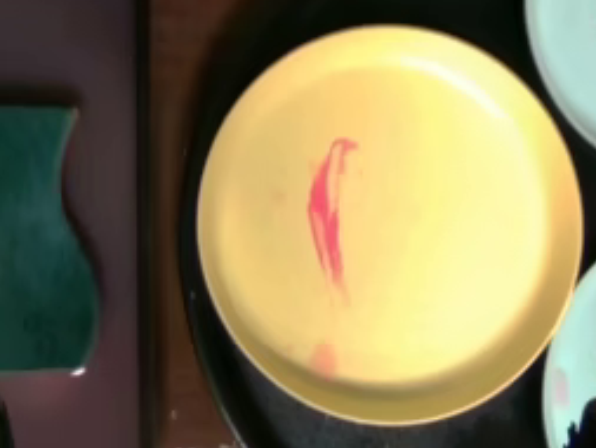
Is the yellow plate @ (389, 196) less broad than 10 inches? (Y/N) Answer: Y.
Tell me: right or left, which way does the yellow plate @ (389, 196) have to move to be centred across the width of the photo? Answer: Left.
